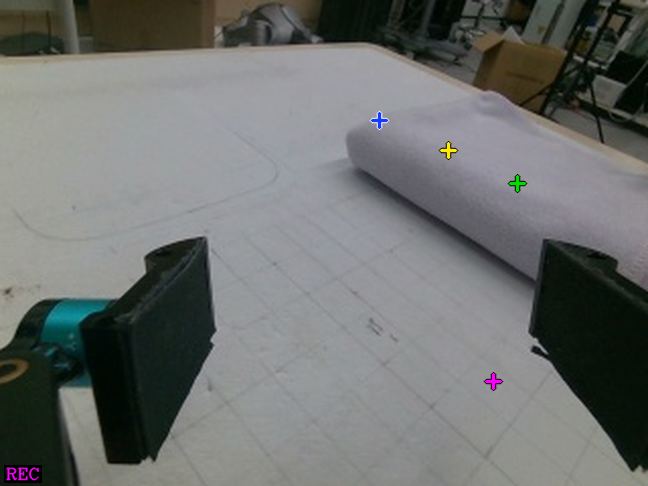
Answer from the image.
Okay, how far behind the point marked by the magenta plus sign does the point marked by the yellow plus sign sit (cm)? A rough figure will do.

9 centimeters

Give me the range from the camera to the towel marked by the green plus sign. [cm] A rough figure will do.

25 centimeters

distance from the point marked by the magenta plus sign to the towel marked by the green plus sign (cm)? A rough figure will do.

12 centimeters

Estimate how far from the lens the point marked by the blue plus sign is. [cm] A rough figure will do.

29 centimeters

